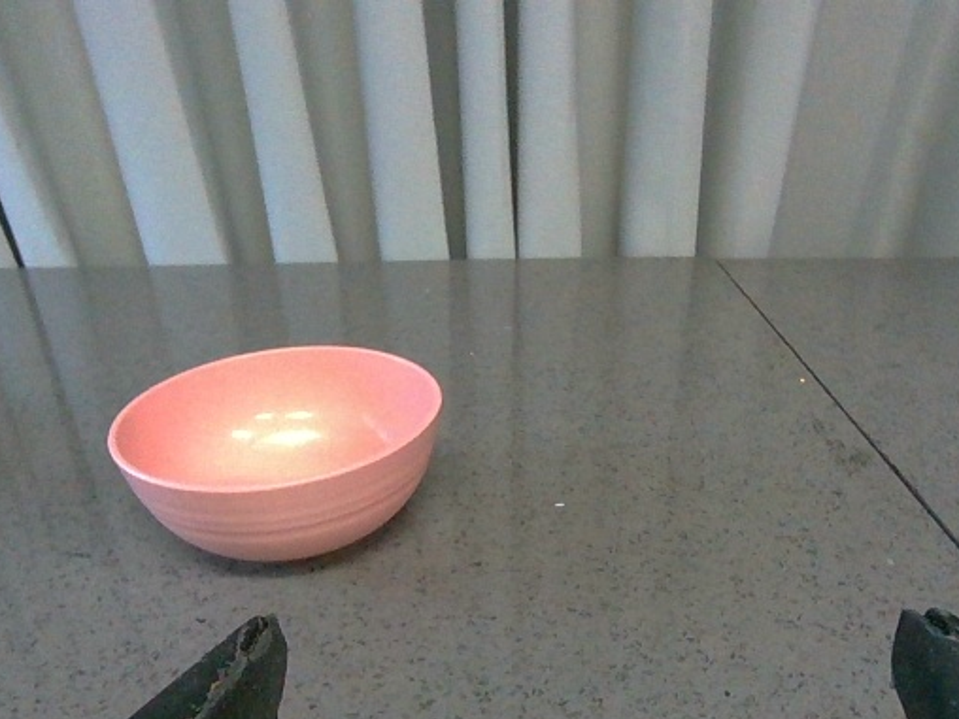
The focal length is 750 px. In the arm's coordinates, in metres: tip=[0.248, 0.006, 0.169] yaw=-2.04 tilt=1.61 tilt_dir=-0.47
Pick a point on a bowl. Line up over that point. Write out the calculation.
Bowl: at (280, 455)
Spot straight below the gripper: below the image
Error right in the image ≈ -0.126 m
Error up in the image ≈ 0.257 m
Image right, in the arm's axes = (cos(yaw), sin(yaw)) = (cos(-2.04), sin(-2.04)) = (-0.452, -0.892)
Image up, in the arm's axes = (-sin(yaw), cos(yaw)) = (0.892, -0.452)
Move = error right × image right + error up × image up = -0.126 × (-0.452, -0.892) + 0.257 × (0.892, -0.452) = (0.286, -0.004) m
Target = tip + move = (0.248, 0.006) + (0.286, -0.004) = (0.534, 0.002) m
Distance to move = √(0.286² + (-0.004)²) = 0.286 m
Lined up before the move (within 0.02 m)? 0.286 ≥ 0.02, so no
